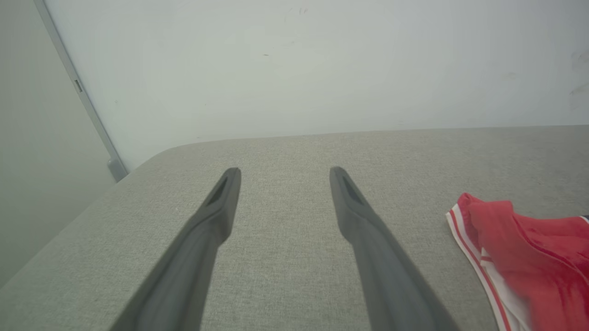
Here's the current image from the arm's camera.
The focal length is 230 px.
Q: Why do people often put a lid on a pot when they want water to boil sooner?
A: The lid traps heat and steam, so the water warms up faster.
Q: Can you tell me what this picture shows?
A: Two grey gripper fingers reach over a speckled grey surface with a pale wall behind it and a crumpled red and white cloth item at the right.
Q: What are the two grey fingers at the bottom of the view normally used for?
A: They are used to grasp and hold objects.
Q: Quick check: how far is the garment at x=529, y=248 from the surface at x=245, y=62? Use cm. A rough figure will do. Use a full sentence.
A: The vector from the garment at x=529, y=248 to the surface at x=245, y=62 has a length of 65 centimeters.
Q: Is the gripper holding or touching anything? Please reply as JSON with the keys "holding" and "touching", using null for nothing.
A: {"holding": null, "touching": null}
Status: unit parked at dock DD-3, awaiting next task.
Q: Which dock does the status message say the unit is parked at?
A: Dock DD-3
